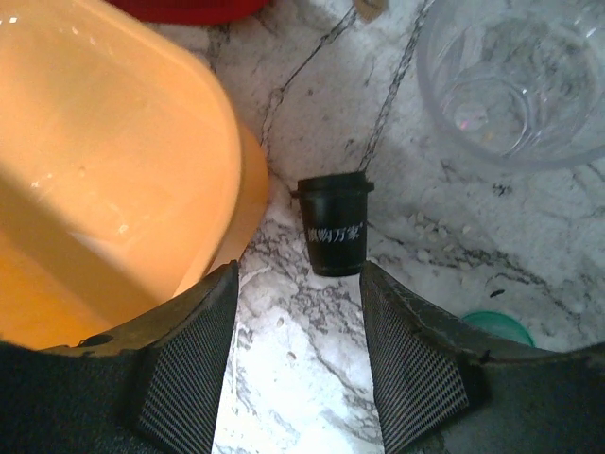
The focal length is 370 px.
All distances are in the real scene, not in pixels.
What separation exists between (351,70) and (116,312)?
0.595 ft

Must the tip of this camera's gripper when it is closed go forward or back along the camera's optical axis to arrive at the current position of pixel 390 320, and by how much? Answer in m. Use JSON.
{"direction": "back", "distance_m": 0.053}

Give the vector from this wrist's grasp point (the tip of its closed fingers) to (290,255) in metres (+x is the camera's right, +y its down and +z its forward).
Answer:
(-0.001, -0.005, 0.038)

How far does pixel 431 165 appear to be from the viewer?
171 mm

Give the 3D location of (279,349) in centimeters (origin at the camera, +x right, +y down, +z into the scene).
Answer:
(-1.3, 6.1, 18.8)

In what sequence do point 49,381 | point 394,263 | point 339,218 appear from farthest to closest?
point 394,263, point 339,218, point 49,381

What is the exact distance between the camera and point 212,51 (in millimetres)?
200

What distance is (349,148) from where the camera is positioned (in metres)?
0.181

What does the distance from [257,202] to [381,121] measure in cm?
7.1

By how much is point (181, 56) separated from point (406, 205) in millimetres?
113

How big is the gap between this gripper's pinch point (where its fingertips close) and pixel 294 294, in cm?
4.0

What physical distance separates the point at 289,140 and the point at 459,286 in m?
0.107

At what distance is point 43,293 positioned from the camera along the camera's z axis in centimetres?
21.2

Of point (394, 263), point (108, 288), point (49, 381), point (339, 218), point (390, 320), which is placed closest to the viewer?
point (49, 381)

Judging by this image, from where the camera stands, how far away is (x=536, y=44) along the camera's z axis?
0.161 meters

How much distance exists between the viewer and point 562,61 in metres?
0.159

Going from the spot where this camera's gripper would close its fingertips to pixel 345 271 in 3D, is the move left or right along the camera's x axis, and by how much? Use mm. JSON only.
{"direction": "right", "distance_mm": 23}

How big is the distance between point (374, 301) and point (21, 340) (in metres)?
0.177

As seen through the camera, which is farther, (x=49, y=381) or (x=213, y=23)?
(x=213, y=23)

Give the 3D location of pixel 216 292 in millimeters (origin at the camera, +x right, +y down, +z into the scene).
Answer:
(-28, 20, 118)

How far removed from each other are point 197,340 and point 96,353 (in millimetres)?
33

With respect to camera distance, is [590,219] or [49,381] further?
[590,219]

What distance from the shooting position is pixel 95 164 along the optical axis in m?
0.214

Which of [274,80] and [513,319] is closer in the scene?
[513,319]

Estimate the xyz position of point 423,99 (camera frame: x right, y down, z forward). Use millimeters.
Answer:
(55, -60, 173)

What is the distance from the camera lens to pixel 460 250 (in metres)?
0.168

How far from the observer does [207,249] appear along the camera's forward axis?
13.0 centimetres
